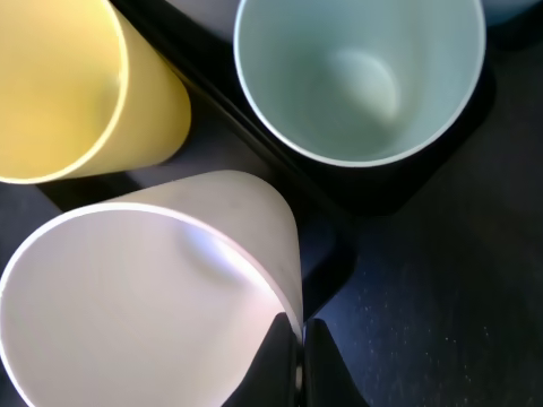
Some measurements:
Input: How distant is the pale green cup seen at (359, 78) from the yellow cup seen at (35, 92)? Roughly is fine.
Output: ~14 centimetres
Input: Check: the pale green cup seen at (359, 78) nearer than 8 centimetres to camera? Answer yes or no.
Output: no
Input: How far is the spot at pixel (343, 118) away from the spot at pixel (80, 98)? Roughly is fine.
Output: ~13 centimetres
